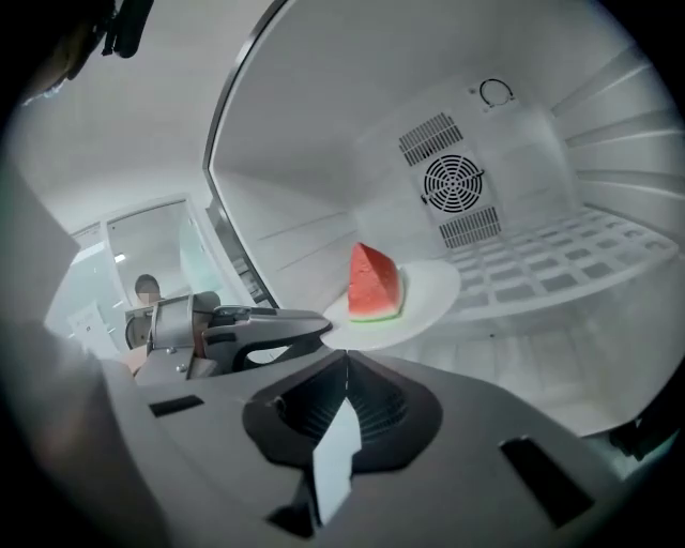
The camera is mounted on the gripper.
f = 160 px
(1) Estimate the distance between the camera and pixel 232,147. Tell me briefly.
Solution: Roughly 0.121m.
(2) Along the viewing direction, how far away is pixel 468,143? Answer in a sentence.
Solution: I'd say 0.151m.
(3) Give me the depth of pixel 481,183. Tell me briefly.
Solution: Maybe 0.163m.
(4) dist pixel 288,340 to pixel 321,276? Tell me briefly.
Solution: Straight line: 0.107m.
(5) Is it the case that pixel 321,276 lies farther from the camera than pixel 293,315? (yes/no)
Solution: Yes
